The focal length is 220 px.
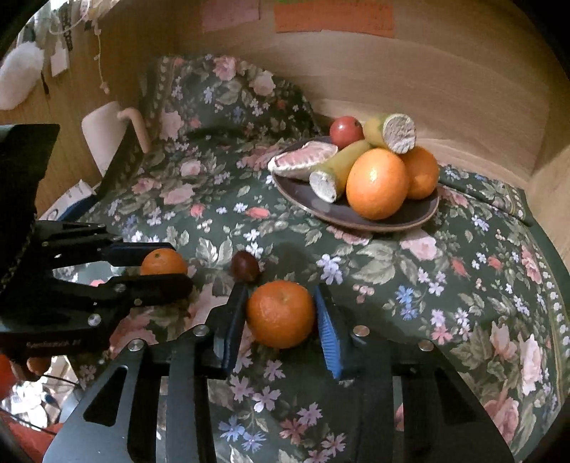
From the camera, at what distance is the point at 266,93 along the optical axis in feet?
0.985

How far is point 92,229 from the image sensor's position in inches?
4.92

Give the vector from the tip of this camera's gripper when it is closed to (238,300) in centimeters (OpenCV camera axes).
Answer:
(-2.0, -0.7, -3.2)

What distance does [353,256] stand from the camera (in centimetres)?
16.7

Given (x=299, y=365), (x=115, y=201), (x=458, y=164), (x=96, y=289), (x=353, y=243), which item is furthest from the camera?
(x=458, y=164)

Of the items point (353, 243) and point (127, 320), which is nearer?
point (127, 320)

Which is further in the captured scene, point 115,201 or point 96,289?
point 115,201

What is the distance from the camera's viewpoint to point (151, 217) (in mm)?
205

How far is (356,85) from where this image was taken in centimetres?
28.9

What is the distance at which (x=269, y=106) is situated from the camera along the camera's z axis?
11.99 inches

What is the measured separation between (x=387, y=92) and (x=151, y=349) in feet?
1.355

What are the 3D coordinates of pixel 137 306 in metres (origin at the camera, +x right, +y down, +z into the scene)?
(-0.077, 0.039, 0.098)

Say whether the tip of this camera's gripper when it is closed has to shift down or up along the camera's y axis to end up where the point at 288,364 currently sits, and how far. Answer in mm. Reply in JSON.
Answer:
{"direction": "down", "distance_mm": 36}

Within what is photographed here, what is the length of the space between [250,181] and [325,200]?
9.7cm

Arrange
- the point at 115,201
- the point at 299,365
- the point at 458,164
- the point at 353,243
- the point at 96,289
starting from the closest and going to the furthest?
the point at 96,289 → the point at 299,365 → the point at 353,243 → the point at 115,201 → the point at 458,164

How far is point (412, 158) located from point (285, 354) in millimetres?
200

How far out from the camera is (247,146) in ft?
0.997

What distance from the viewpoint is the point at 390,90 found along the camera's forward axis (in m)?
0.265

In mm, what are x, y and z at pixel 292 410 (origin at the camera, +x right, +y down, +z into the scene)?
(7, 91, 87)

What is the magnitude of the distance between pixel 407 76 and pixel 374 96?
0.072 metres

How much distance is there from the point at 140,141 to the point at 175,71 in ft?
0.448

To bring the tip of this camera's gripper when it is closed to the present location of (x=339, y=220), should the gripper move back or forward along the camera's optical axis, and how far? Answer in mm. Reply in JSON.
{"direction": "forward", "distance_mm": 41}

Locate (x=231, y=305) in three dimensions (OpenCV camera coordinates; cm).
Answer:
(-2.1, 3.1, 9.3)

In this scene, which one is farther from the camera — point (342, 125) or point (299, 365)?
point (342, 125)

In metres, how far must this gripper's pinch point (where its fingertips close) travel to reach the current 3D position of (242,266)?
0.036

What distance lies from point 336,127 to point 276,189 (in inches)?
4.83

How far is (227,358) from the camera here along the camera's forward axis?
6.5 centimetres
